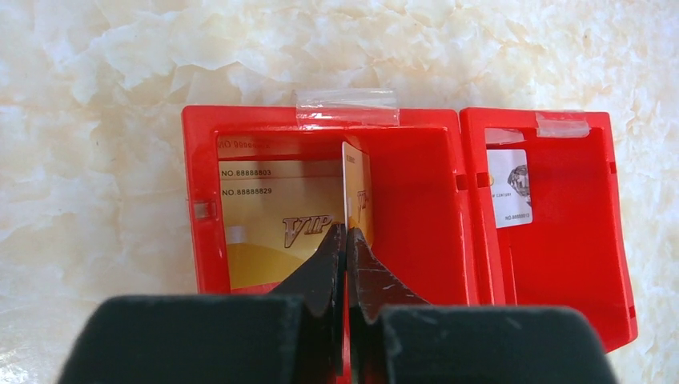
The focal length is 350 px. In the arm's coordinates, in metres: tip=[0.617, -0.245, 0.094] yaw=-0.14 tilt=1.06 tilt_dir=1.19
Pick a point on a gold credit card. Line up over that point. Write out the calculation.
Gold credit card: pixel (355, 159)
Where the gripper would land: (311, 237)
Offset right in the image ~ 0.007 m
Offset up in the image ~ 0.036 m
Image right, in the arm's axes = (cos(yaw), sin(yaw)) = (cos(-0.14), sin(-0.14)) = (0.990, -0.140)
Image up, in the arm's axes = (-sin(yaw), cos(yaw)) = (0.140, 0.990)
Move = offset right * image right + offset up * image up = 0.007 * (0.990, -0.140) + 0.036 * (0.140, 0.990) = (0.012, 0.035) m
Goal = tip + move = (0.617, -0.245) + (0.012, 0.035) = (0.629, -0.210) m
Length of the move = sqrt(0.012**2 + 0.035**2) = 0.037 m
Lined up already (within 0.02 m)? 0.037 >= 0.02, so no
